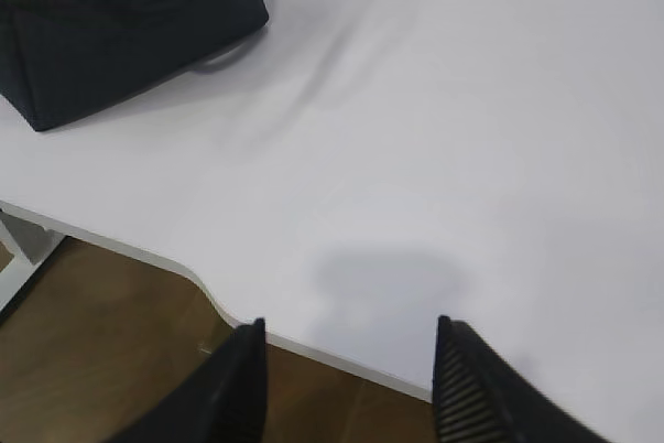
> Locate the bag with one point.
column 110, row 44
